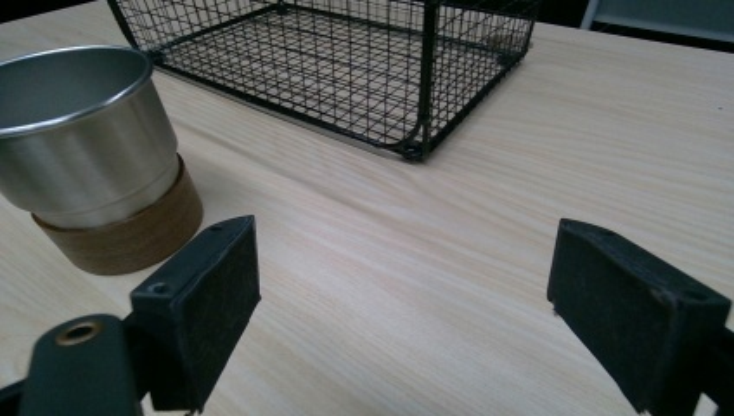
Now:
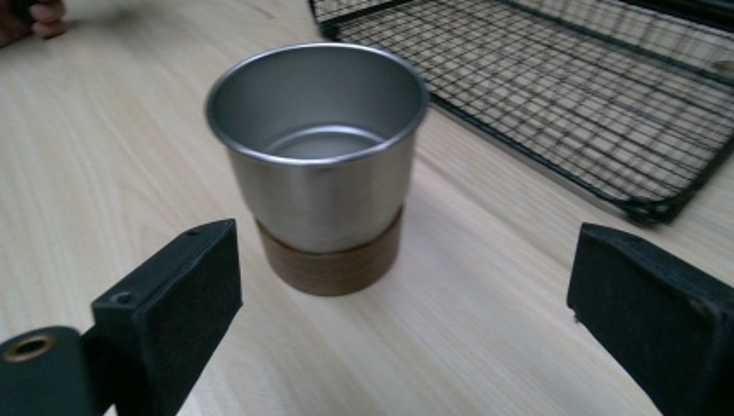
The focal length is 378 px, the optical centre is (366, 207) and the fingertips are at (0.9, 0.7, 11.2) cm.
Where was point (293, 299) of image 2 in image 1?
[93, 283]
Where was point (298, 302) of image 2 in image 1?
[98, 284]
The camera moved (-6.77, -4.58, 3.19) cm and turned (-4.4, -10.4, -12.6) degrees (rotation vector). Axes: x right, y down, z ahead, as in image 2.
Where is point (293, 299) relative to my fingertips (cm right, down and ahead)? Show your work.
Same point in image 1: (93, 283)
Lens distortion: small
With the camera's turn undone = (93, 283) rotated by (4.4, 10.4, 12.6) degrees = (182, 200)
Disparity in x = 182 − 293 = -111 px
Pixels from centre = 182 − 366 = -184 px
Depth = (focal length × move right − pixels from centre × move ahead) / disparity = (378 × (-6.77) − (-184) × 3.19) / (-111) = (-2559.06 − (-586.96)) / (-111) = -1972.1 / (-111) = 17.8 cm
Right of the camera = (x − centre x) × depth / focal length = (293 − 366) × 17.8 / 378 = -3.4 cm
Down from the camera = (y − centre y) × depth / focal length = (299 − 207) × 17.8 / 378 = 4.3 cm
From the fingertips = (right, down, depth) − fingertips = (-3.4, 4.3, 17.8) − (0.9, 0.7, 11.2) = (-4.3, 3.6, 6.6) cm
Between the fingers? no
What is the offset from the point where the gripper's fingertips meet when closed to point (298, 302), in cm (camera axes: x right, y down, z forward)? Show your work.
Same point in image 1: (98, 284)
Lens distortion: small
With the camera's turn undone = (98, 284) rotated by (4.4, 10.4, 12.6) degrees = (185, 202)
Disparity in x = 185 − 298 = -113 px
Pixels from centre = 185 − 366 = -181 px
Depth = (focal length × move right − pixels from centre × move ahead) / disparity = (378 × (-6.77) − (-181) × 3.19) / (-113) = (-2559.06 − (-577.39)) / (-113) = -1981.67 / (-113) = 17.5 cm
Right of the camera = (x − centre x) × depth / focal length = (298 − 366) × 17.5 / 378 = -3.1 cm
Down from the camera = (y − centre y) × depth / focal length = (302 − 207) × 17.5 / 378 = 4.4 cm
From the fingertips = (right, down, depth) − fingertips = (-3.1, 4.4, 17.5) − (0.9, 0.7, 11.2) = (-4.0, 3.7, 6.3) cm
Between the fingers? no
